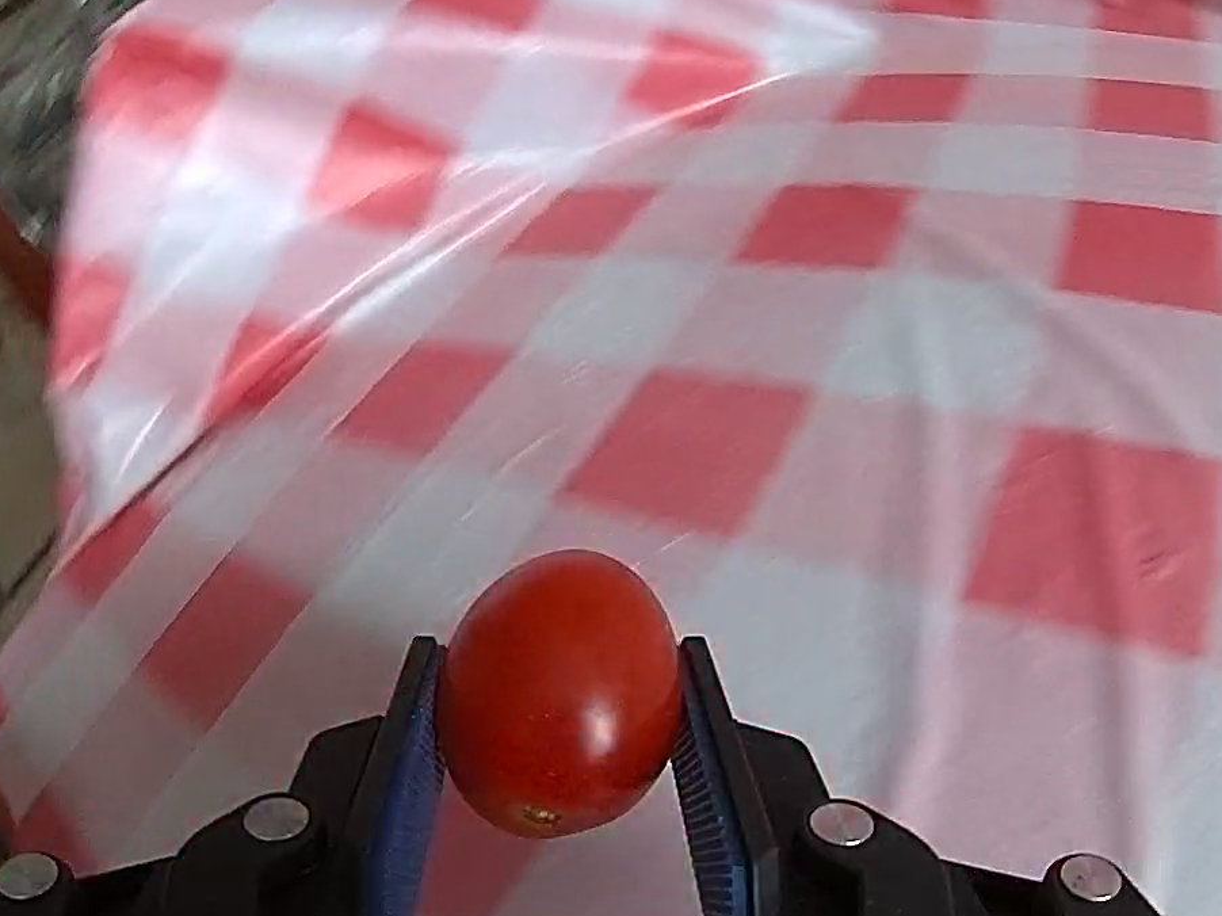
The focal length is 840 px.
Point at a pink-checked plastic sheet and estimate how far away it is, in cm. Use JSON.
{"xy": [1023, 205], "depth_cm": 24.4}
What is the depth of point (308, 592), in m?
0.25
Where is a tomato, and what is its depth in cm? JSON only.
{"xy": [556, 712], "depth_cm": 9.7}
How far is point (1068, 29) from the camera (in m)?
0.32
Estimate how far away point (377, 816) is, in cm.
7.9
